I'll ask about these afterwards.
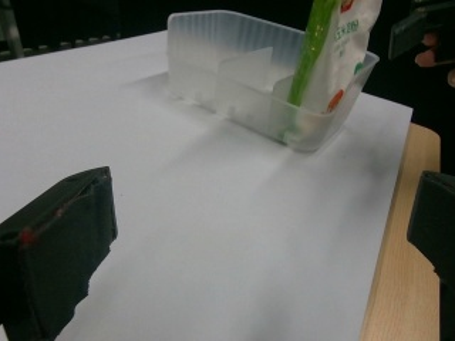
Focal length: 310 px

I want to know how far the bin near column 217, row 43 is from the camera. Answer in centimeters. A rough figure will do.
46
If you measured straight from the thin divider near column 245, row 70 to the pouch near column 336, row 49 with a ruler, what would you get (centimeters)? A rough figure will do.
13
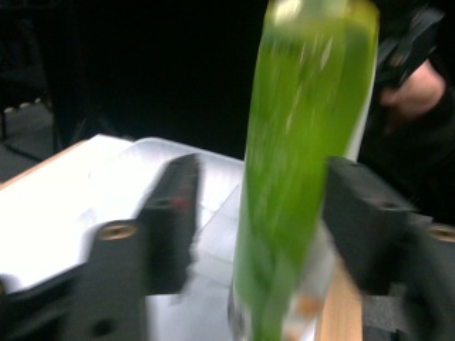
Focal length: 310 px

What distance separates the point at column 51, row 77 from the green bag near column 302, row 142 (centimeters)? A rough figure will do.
158
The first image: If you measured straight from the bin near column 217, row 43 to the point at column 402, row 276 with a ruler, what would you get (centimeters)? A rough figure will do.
38
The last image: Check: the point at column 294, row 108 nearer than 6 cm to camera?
nope
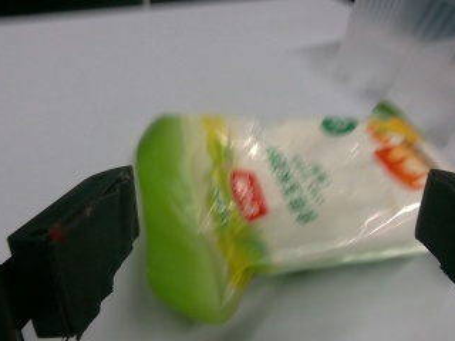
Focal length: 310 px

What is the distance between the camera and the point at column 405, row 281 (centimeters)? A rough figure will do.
18
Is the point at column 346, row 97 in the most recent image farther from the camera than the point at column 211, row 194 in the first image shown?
yep
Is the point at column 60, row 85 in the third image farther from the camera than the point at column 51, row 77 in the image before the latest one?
nope
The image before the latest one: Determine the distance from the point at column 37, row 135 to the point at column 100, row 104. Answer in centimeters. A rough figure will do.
81
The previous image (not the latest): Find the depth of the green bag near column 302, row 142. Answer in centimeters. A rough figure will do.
12
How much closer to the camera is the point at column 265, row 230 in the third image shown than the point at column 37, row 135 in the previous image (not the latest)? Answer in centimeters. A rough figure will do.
180
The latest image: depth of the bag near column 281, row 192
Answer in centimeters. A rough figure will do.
19
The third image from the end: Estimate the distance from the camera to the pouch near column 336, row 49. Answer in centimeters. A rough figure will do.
29
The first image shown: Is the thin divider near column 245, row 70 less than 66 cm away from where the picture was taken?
yep
